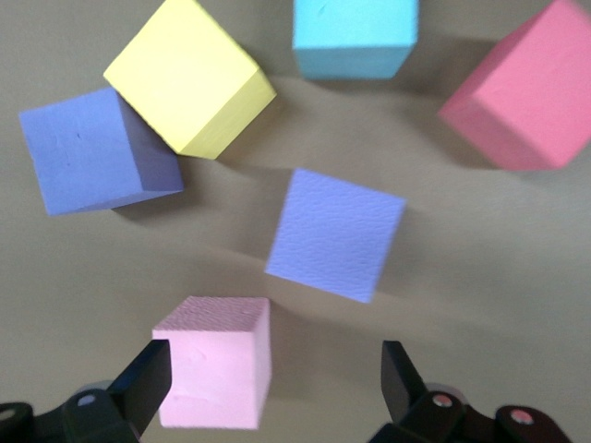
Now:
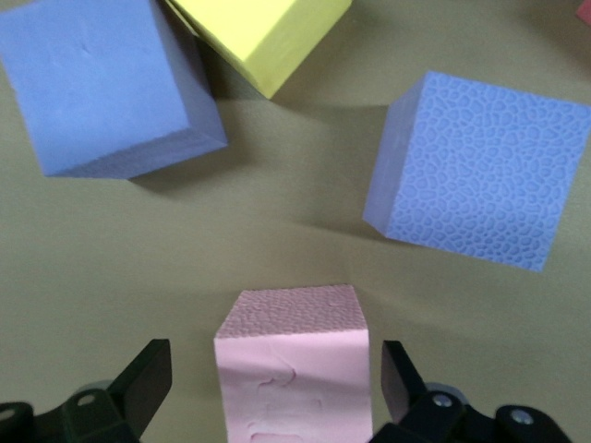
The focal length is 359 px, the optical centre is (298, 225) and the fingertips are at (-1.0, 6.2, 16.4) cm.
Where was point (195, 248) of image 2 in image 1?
[157, 262]
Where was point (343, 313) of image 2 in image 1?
[246, 319]
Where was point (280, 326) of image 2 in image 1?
[199, 325]
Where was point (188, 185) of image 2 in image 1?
[154, 217]
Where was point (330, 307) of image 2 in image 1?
[240, 314]
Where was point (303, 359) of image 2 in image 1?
[210, 348]
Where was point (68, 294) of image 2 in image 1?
[63, 289]
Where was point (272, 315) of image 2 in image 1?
[199, 316]
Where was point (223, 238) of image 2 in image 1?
[178, 257]
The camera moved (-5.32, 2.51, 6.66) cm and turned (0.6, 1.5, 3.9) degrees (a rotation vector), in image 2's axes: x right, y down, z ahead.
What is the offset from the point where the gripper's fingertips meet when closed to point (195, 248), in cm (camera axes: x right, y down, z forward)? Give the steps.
Same point in image 1: (157, 262)
Lens distortion: small
With the camera's turn undone = (157, 262) rotated by (-0.6, -1.5, -3.9) degrees = (149, 276)
Disparity in x = 149 - 195 = -46 px
Pixels from centre = 149 - 298 = -149 px
Depth = (focal length * move right - pixels from centre * move ahead) / disparity = (359 * (-5.32) - (-149) * 6.66) / (-46) = (-1909.88 - (-992.34)) / (-46) = -917.54 / (-46) = 19.9 cm
Right of the camera = (x - centre x) * depth / focal length = (195 - 298) * 19.9 / 359 = -5.7 cm
Down from the camera = (y - centre y) * depth / focal length = (248 - 225) * 19.9 / 359 = 1.3 cm
Offset = (right, down, depth) - fingertips = (-5.7, 1.3, 19.9) - (-1.0, 6.2, 16.4) = (-4.7, -4.9, 3.5) cm
Between the fingers? no
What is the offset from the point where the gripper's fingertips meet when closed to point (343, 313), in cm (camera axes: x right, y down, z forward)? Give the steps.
Same point in image 1: (246, 319)
Lens distortion: small
With the camera's turn undone = (246, 319) rotated by (-0.6, -1.5, -3.9) degrees = (243, 327)
Disparity in x = 243 - 343 = -100 px
Pixels from centre = 243 - 298 = -55 px
Depth = (focal length * move right - pixels from centre * move ahead) / disparity = (359 * (-5.32) - (-55) * 6.66) / (-100) = (-1909.88 - (-366.3)) / (-100) = -1543.58 / (-100) = 15.4 cm
Right of the camera = (x - centre x) * depth / focal length = (343 - 298) * 15.4 / 359 = 1.9 cm
Down from the camera = (y - centre y) * depth / focal length = (313 - 225) * 15.4 / 359 = 3.8 cm
Offset = (right, down, depth) - fingertips = (1.9, 3.8, 15.4) - (-1.0, 6.2, 16.4) = (2.9, -2.4, -1.0) cm
Between the fingers? no
